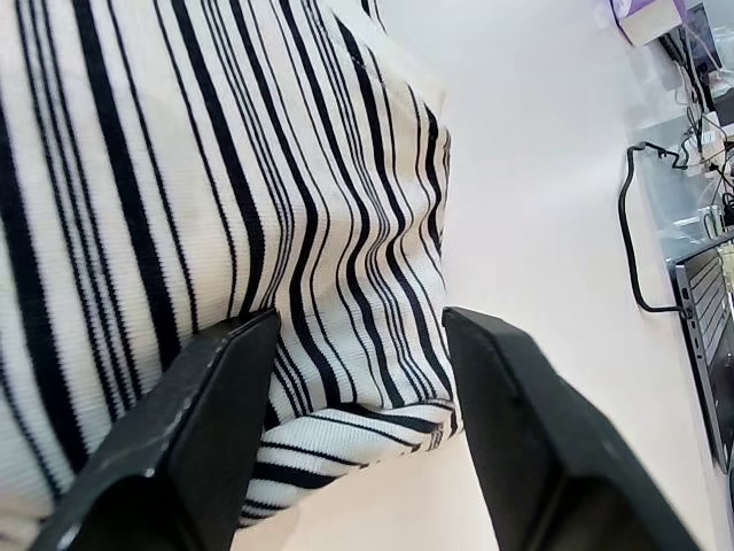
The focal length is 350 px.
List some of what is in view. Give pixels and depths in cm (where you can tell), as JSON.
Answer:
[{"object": "cable", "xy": [626, 231]}, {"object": "laptop", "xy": [707, 334], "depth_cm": 36.5}]

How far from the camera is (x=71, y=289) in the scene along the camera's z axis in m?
0.07

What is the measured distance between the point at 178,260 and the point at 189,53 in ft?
0.17

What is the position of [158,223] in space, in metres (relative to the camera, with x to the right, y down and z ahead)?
(-0.044, -0.015, 0.074)

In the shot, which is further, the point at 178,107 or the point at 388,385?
the point at 388,385

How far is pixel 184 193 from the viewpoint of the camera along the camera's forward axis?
0.08m

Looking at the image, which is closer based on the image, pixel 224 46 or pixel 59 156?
pixel 59 156

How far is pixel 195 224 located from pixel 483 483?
0.09 meters

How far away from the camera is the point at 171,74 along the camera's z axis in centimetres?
8.0

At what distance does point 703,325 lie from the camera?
36.1cm

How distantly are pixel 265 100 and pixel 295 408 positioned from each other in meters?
0.09

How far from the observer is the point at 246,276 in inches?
3.39

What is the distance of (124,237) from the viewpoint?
0.07 m

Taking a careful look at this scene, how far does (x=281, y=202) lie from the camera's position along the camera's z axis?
0.301 feet

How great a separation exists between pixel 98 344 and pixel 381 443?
0.07 meters

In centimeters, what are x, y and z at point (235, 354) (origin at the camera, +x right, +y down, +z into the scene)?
(-2.7, 1.2, 7.1)

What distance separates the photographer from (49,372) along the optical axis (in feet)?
0.20

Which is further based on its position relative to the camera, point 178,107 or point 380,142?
point 380,142
